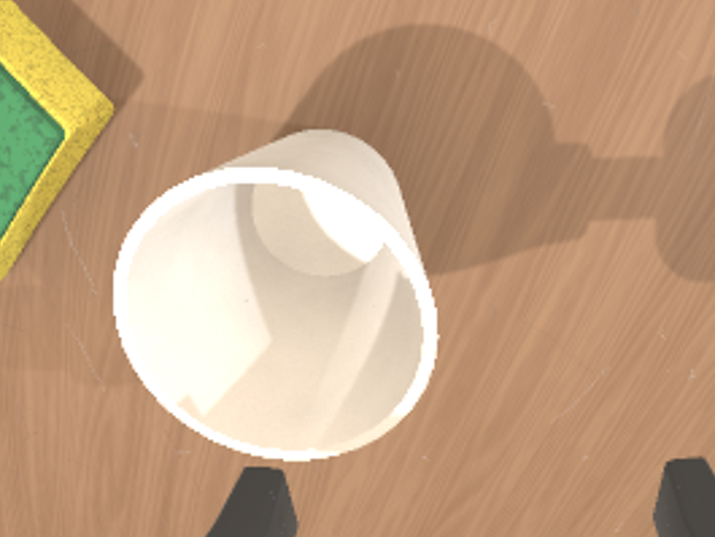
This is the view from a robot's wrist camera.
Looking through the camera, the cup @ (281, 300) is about 0.203 metres away.
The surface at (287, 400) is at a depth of 0.170 metres.
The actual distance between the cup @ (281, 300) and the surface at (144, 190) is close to 0.063 metres.
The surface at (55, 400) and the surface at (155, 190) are 0.114 metres apart.
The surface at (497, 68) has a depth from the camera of 0.186 metres.
